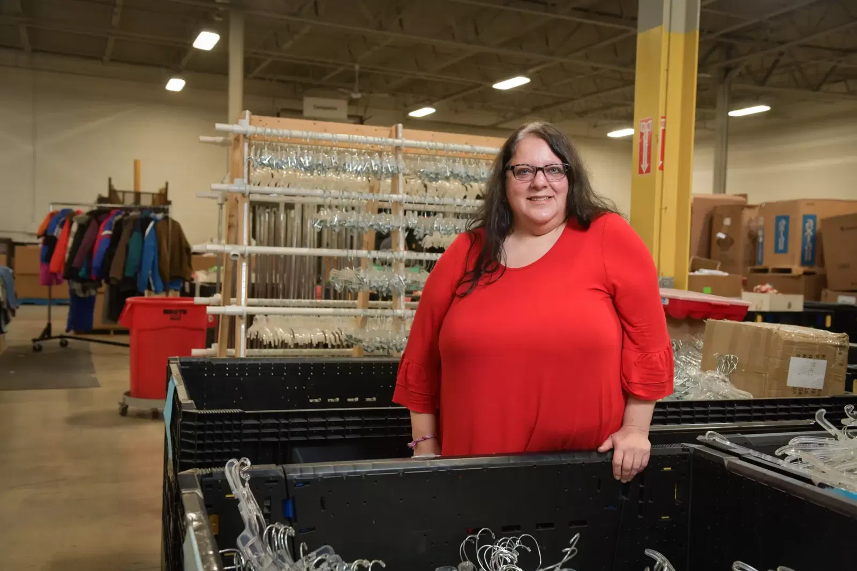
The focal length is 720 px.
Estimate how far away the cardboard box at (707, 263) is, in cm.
674.2
